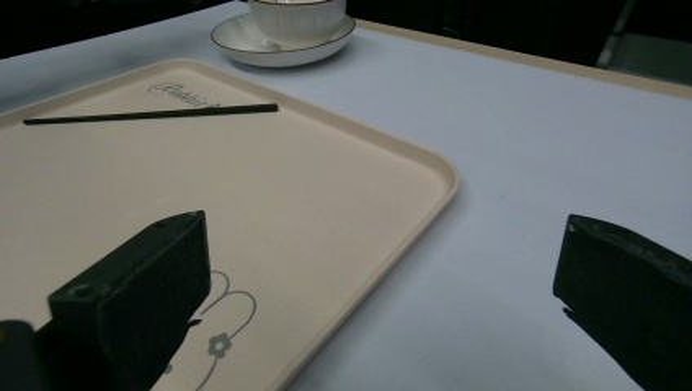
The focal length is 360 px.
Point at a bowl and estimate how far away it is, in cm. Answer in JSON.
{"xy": [299, 23], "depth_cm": 40.0}
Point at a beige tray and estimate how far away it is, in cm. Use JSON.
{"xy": [320, 193], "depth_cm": 24.9}
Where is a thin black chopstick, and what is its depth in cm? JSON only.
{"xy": [268, 108], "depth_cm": 33.3}
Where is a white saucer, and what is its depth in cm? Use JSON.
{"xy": [239, 38], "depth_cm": 45.5}
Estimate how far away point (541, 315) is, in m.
0.179
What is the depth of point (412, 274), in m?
0.200
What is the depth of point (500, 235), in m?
0.219
